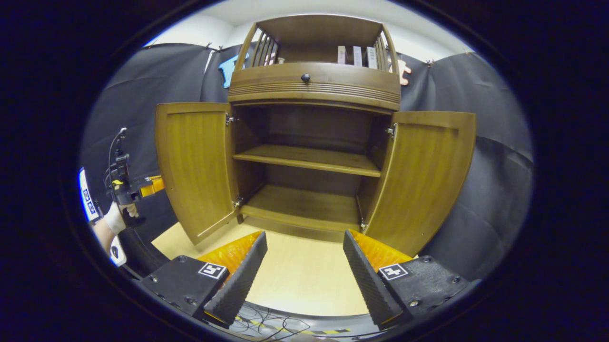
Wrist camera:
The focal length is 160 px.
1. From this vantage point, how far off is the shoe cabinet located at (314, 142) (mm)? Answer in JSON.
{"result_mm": 750}
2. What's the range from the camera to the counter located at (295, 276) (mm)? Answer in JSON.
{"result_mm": 405}
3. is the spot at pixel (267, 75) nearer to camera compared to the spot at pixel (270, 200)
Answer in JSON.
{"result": true}
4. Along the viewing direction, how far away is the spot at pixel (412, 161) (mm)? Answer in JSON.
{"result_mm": 277}
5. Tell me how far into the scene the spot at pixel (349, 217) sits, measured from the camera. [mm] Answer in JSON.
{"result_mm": 628}
